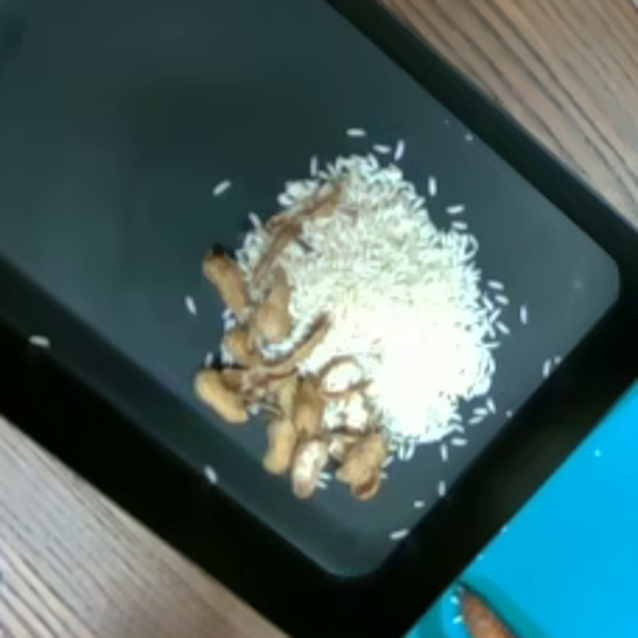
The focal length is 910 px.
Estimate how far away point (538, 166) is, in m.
0.334
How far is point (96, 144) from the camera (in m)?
0.329
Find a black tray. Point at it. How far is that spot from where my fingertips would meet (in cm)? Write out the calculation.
Where the fingertips would meet: pixel (420, 545), depth ≈ 9.5 cm
Black tray: pixel (118, 48), depth ≈ 32.5 cm
Forward = object depth - fingertip depth = 32.5 - 9.5 = 23.0 cm
Right of the fingertips ≈ -11.0 cm
Down from the fingertips ≈ -9.6 cm
Straight-line distance = sqrt(forward^2 + right^2 + down^2) = sqrt(23.0^2 + (-11.0)^2 + (-9.6)^2) = 27.2 cm
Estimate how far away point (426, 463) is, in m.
0.353
